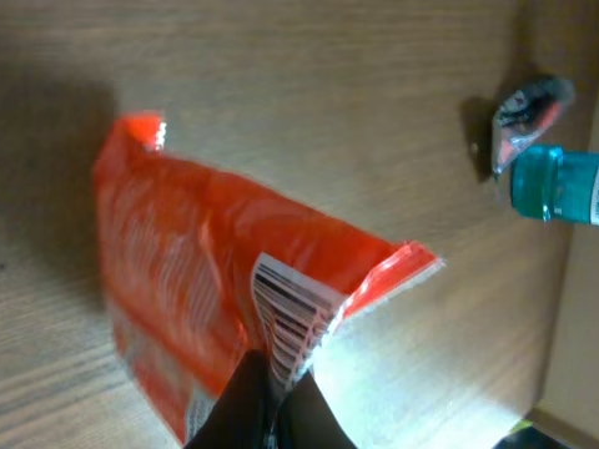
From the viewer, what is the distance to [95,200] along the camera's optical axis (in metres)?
0.184

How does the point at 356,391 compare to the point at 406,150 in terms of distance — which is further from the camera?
the point at 356,391

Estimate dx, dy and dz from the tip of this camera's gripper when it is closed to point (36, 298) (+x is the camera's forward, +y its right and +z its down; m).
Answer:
(0.083, -0.114, 0.000)

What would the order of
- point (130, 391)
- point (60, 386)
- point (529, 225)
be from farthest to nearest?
point (529, 225) → point (130, 391) → point (60, 386)

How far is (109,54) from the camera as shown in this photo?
0.175 metres

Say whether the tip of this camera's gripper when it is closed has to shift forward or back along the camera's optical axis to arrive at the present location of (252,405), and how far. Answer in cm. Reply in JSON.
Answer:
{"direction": "back", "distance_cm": 2.7}

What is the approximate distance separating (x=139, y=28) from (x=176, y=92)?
0.108 feet

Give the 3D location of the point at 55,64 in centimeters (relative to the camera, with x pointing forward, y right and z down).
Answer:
(16.3, -10.3, -6.8)

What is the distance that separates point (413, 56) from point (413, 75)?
13 millimetres

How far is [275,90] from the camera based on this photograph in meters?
0.233

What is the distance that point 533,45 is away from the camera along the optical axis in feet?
1.326

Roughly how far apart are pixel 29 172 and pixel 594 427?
32.07 inches

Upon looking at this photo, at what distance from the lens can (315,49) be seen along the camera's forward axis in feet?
0.802

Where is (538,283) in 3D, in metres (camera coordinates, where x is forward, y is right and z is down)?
(0.554, 0.313, 0.078)

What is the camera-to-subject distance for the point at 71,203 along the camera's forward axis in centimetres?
17.8

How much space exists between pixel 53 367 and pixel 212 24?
0.188 m

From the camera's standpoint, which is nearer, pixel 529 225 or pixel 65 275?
pixel 65 275

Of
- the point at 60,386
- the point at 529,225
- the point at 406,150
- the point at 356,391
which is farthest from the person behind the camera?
the point at 529,225

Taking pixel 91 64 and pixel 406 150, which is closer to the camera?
pixel 91 64

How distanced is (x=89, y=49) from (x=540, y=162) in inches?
16.34

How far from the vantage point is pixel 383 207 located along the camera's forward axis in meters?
0.318

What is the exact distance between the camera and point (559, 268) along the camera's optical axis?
0.590 m

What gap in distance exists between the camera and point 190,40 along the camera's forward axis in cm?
19.6

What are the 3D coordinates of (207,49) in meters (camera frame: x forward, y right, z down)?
(0.203, -0.047, -0.090)

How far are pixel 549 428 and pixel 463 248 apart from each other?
1.595 feet

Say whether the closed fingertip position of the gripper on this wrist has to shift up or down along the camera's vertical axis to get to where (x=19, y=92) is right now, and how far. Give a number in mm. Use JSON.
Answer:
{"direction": "up", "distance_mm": 89}

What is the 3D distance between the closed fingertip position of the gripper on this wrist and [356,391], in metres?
0.283
